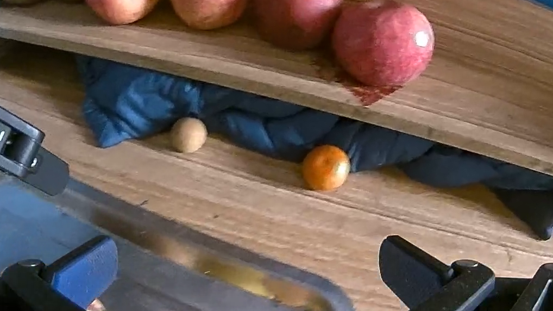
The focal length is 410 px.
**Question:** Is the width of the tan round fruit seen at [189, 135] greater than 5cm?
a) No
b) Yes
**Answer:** a

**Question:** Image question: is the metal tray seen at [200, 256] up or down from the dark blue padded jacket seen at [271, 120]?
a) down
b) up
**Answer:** a

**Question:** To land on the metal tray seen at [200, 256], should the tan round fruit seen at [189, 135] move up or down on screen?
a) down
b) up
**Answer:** a

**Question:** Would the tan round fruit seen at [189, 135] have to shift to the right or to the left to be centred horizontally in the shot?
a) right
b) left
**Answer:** a

